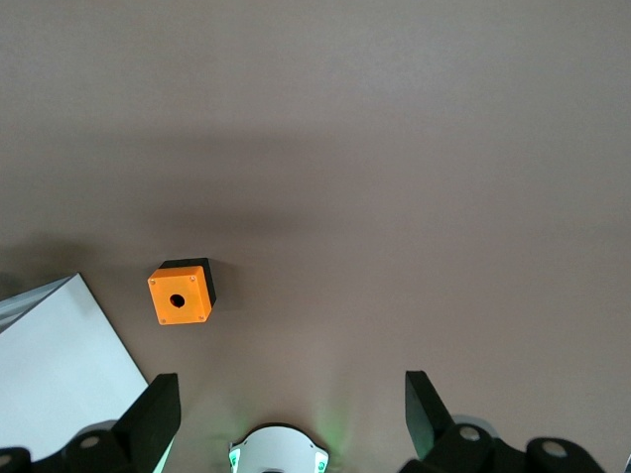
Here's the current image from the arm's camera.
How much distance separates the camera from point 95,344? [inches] 23.2 inches from the camera.
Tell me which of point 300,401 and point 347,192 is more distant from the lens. Point 300,401, I'd say.
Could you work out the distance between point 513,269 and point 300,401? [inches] Best guess: 17.1 inches.
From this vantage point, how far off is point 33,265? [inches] 24.2 inches from the camera.
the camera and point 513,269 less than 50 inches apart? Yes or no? Yes
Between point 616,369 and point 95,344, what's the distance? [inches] It's about 34.2 inches.
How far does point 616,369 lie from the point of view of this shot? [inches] That's 25.9 inches.
